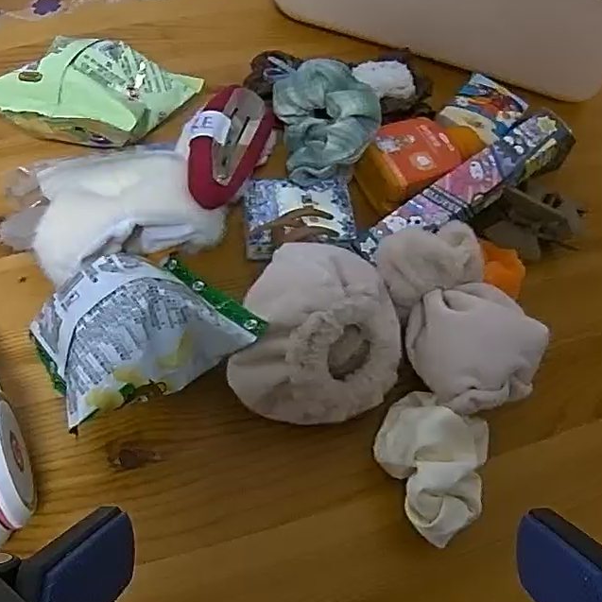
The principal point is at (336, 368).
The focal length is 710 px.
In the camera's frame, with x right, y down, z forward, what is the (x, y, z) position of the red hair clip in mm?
(-55, -120, 366)
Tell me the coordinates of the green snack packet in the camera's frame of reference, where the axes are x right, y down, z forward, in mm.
(-141, -158, 371)
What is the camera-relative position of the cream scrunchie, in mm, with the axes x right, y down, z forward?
(47, 47, 329)
